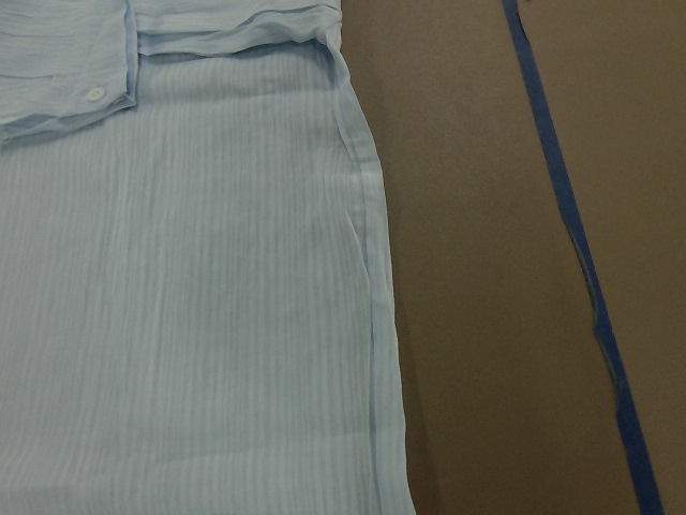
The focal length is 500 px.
Is the spot at <211, 76> further away from the camera than the spot at <593, 185>? Yes or no?
Yes.
What depth does the camera see the spot at <113, 390> at, in cm?
26.6 cm.
Which of these is closer to the viewer: the spot at <211, 467> or the spot at <58, 317>?
The spot at <211, 467>.
Along the viewing direction, how far away is the spot at <567, 97>, in cm?
29.5 cm.
